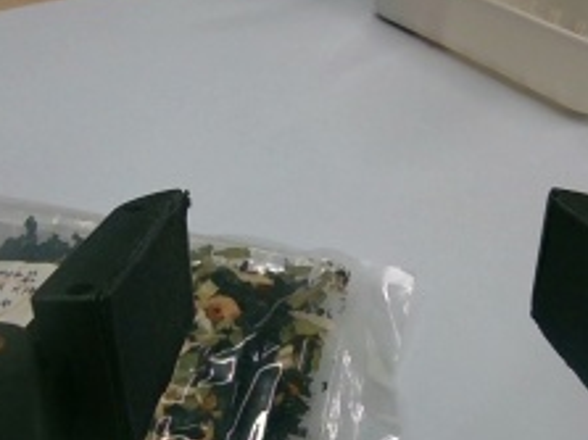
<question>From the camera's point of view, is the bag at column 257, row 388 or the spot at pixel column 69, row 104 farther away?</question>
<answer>The spot at pixel column 69, row 104</answer>
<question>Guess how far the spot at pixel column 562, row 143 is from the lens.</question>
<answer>~36.3 centimeters</answer>
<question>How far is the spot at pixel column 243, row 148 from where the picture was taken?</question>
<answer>~32.4 centimeters</answer>
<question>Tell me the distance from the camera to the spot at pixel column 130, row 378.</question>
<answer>~7.9 centimeters</answer>
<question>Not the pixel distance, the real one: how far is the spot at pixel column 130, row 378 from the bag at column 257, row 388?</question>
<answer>~11.1 centimeters</answer>
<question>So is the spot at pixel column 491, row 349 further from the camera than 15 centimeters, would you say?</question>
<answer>Yep</answer>
